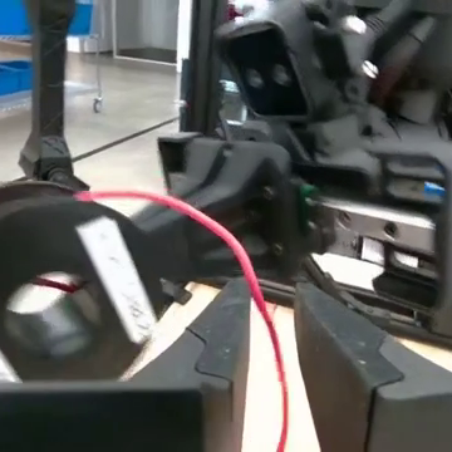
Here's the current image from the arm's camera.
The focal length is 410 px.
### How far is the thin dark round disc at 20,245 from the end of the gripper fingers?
67 millimetres

